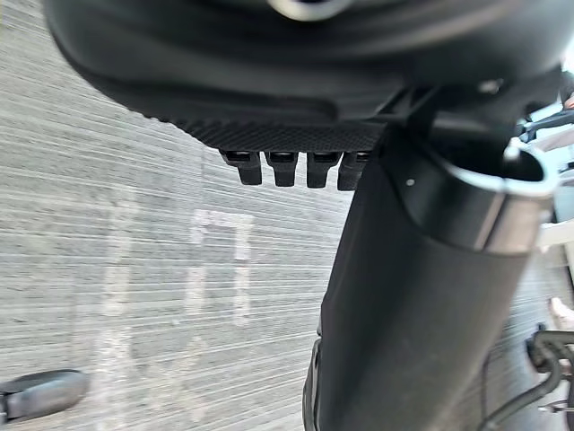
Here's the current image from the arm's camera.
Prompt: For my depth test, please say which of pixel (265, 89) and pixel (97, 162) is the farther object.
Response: Pixel (97, 162)

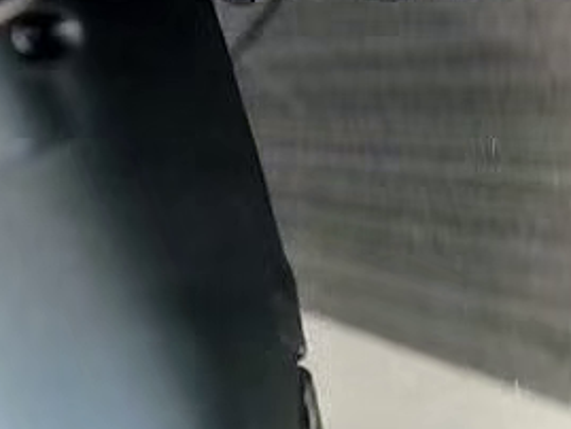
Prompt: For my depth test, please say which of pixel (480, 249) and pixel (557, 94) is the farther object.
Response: Pixel (480, 249)

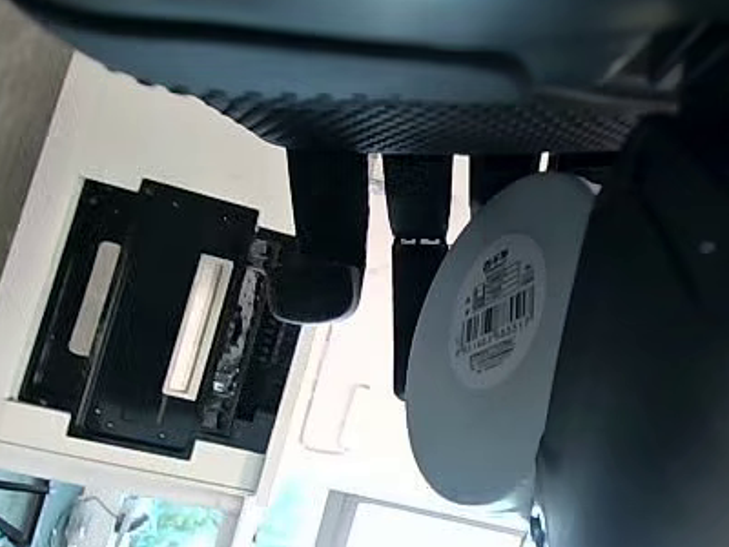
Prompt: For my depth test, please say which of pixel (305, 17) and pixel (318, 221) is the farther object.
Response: Pixel (318, 221)

